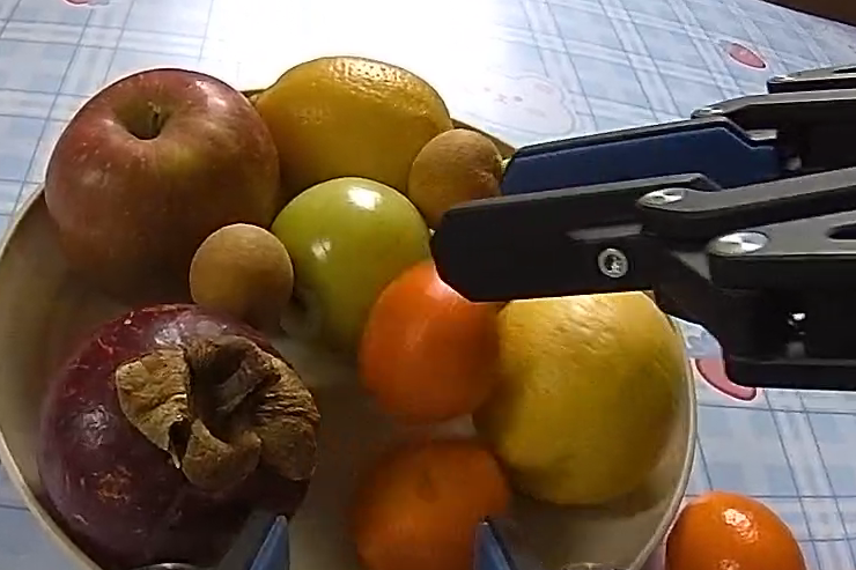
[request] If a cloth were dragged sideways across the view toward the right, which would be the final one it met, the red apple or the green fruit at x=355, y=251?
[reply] the green fruit
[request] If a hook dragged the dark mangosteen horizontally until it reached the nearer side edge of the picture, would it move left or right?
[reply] left
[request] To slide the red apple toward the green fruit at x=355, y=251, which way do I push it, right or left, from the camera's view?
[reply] right
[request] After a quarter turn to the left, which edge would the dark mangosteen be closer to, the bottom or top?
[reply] bottom
